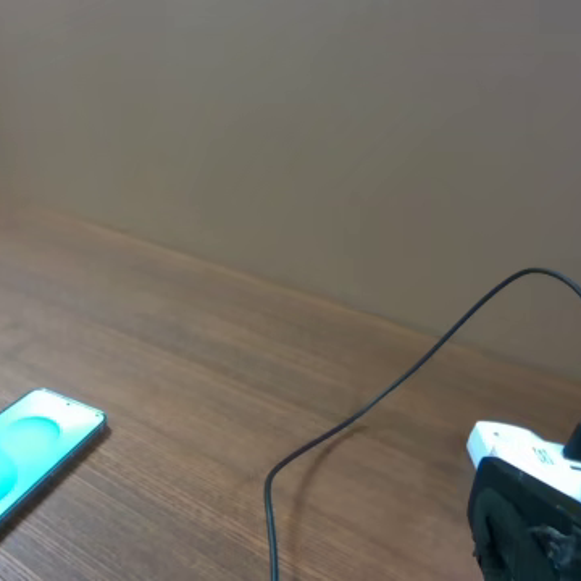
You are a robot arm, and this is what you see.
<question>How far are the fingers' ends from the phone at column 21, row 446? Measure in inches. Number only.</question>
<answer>11.4</answer>
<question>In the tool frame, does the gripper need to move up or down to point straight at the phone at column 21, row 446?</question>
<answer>down</answer>
